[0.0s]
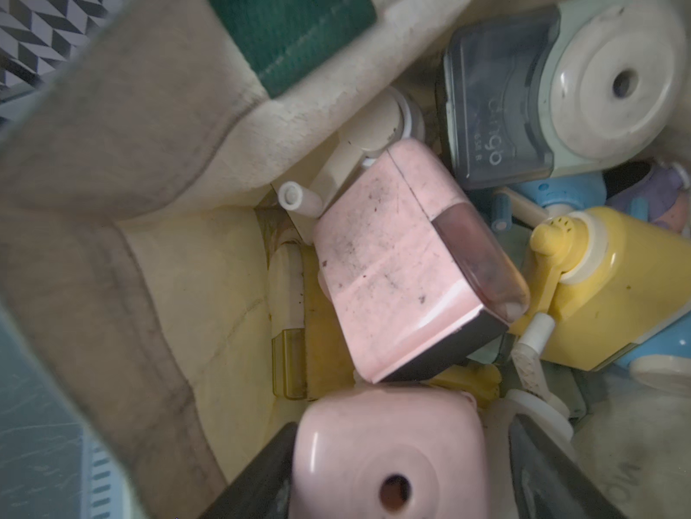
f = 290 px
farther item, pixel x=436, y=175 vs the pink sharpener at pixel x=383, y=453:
pixel x=436, y=175
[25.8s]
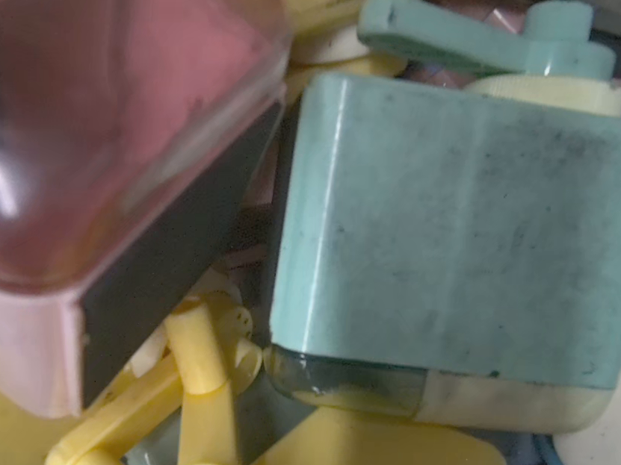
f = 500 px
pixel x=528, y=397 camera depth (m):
0.121
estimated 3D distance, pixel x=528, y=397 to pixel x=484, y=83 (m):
0.067
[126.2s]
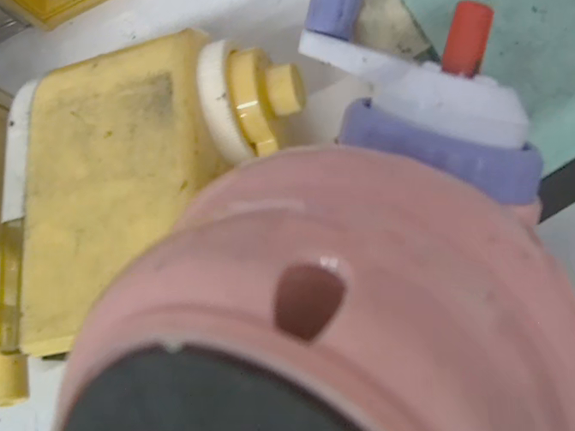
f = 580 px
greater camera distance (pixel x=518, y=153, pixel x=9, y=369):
pixel x=9, y=369
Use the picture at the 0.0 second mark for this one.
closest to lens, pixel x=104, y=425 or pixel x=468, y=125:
pixel x=104, y=425
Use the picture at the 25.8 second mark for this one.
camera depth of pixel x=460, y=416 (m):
0.115
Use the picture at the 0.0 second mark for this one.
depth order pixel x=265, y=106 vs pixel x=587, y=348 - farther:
pixel x=587, y=348
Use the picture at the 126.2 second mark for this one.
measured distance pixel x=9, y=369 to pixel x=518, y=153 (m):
0.154
